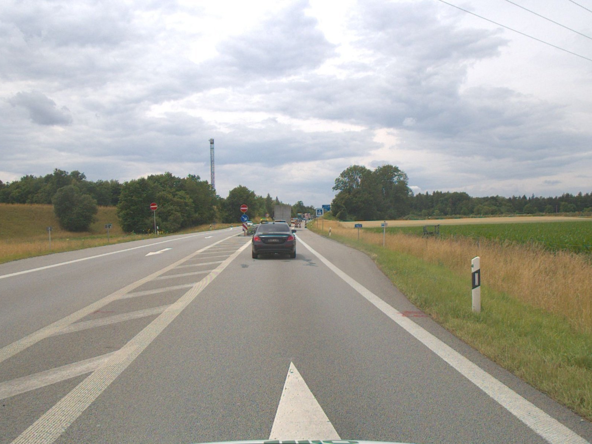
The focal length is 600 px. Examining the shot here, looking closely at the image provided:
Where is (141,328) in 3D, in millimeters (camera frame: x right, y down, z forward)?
(-2145, 1406, 8253)

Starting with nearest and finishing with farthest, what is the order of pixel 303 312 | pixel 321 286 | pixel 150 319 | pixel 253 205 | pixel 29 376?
pixel 29 376, pixel 150 319, pixel 303 312, pixel 321 286, pixel 253 205

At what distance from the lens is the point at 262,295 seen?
1220 centimetres

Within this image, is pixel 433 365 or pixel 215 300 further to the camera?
pixel 215 300

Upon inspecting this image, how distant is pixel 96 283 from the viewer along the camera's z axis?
47.3 feet

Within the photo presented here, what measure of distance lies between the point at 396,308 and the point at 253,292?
11.8ft

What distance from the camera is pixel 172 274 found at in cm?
1685

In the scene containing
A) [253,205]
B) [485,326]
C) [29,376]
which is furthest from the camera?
[253,205]

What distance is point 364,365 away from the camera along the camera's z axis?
6.37m

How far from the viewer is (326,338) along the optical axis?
7816 millimetres

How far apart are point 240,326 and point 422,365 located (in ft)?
9.88

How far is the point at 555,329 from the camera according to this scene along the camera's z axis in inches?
338

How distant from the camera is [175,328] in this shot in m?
8.29

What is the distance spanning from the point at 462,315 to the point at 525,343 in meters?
2.35

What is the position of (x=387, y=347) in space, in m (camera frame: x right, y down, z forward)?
(1.10, 1.45, 7.25)

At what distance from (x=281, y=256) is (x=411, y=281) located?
11367 millimetres

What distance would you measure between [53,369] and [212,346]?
189 cm

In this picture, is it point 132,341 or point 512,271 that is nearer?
point 132,341

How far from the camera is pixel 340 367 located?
6.23 meters

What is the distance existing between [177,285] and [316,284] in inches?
130

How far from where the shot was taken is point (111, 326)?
8.45 meters

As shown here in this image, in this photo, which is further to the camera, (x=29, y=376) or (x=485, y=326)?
(x=485, y=326)

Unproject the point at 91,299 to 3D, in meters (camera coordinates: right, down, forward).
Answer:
(-3.92, 1.42, 11.37)
